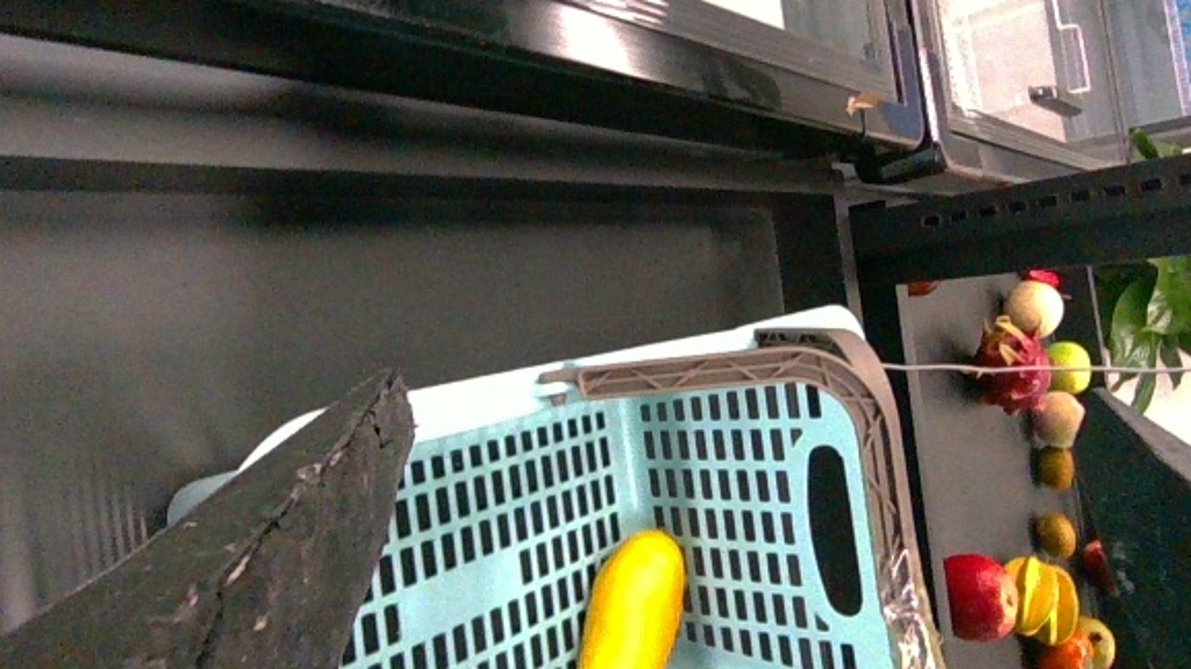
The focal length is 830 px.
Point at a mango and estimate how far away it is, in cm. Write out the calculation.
Location: (630, 624)
Endpoints: (587, 615), (675, 637)
Apparent size = √((675 - 587)² + (637 - 615)²) = 91 px
Real size ≈ 6.2 cm
Depth = focal length · real size / apparent size = 830 · 6.2 / 91 = 56.5 cm
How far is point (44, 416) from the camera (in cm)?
37.5
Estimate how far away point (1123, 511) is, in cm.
9.0
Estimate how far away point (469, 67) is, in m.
0.398
